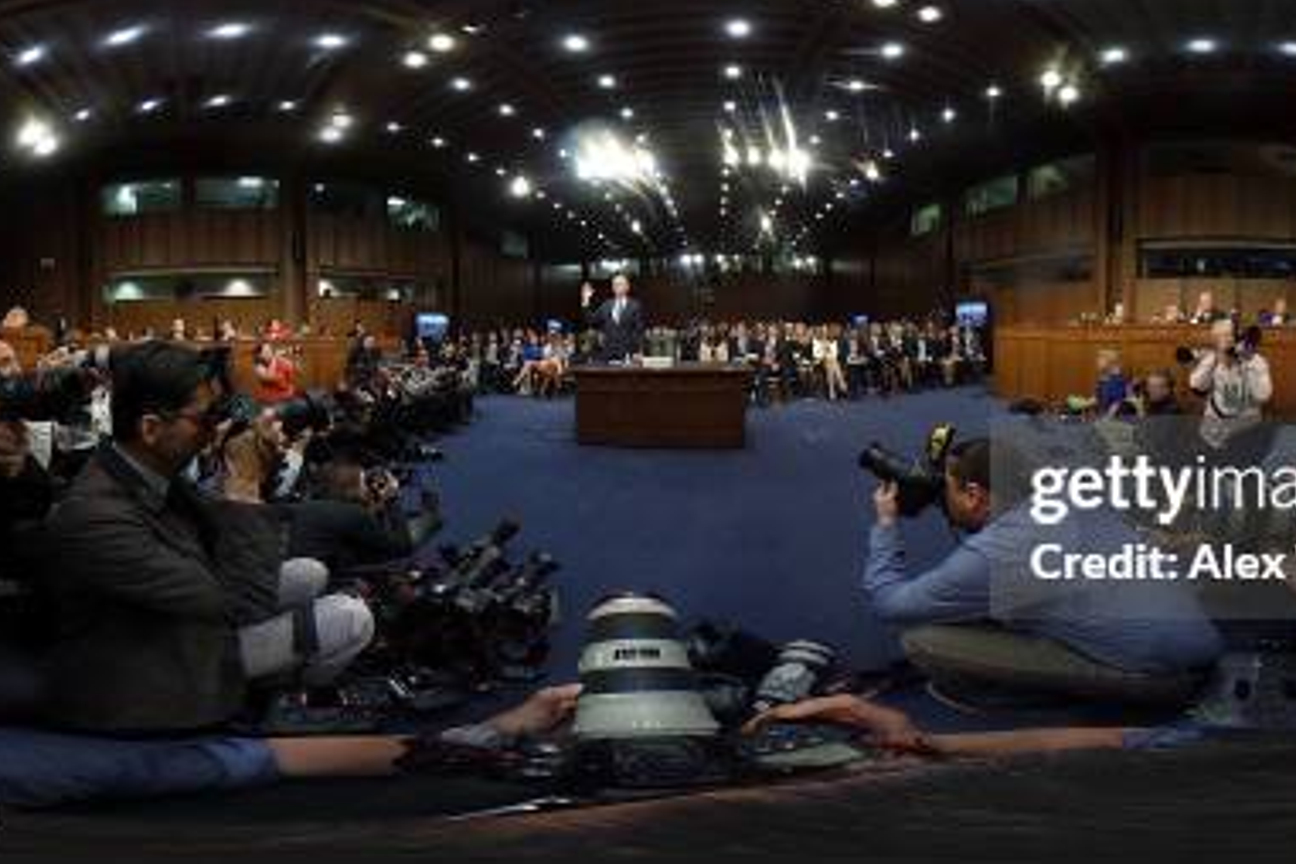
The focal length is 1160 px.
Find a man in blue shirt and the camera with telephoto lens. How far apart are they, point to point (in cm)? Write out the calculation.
Man in blue shirt: at (1032, 610), depth: about 265.2 cm
Camera with telephoto lens: at (35, 389), depth: about 276.2 cm
Offset across the image: about 240.0 cm
Depth offset = 276.2 - 265.2 = 11.0 cm
Total distance = sqrt(offset across the image^2 + depth offset^2) = sqrt(240.0^2 + 11.0^2) = 240.3 cm
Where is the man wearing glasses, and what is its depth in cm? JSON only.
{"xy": [178, 566], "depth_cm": 273.4}
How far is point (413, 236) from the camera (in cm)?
273.0
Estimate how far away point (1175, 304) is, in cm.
258.4
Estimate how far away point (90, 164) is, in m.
2.717
